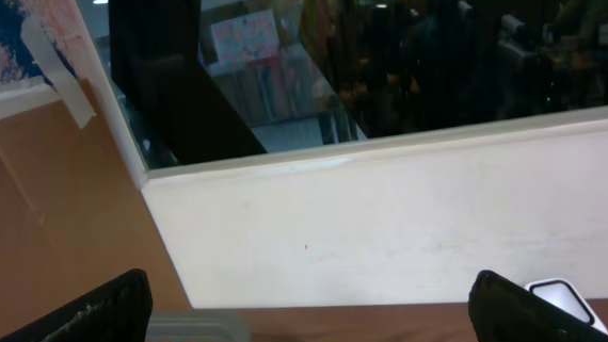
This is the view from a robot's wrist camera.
distance camera the spot at <399, 296>
[millimetres]
759
Is it the case that the spot at <564, 211> lies farther from the camera than the spot at <227, 117>? Yes or no?
no
what is distance of the spot at <162, 150> to the camera
[millimetres]
826
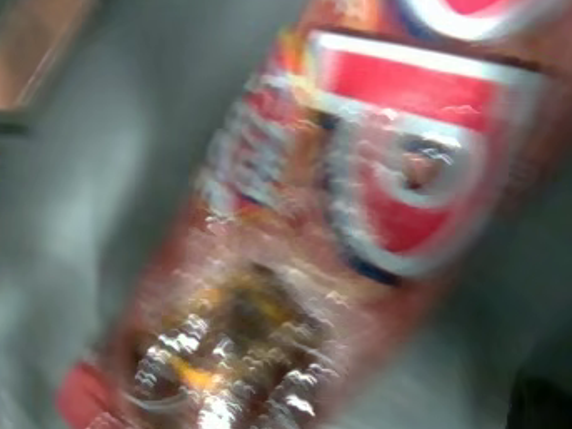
distance camera the spot at <527, 27>
[millimetres]
81
what is distance of the spot at <294, 124> to the camera
[millimetres]
93
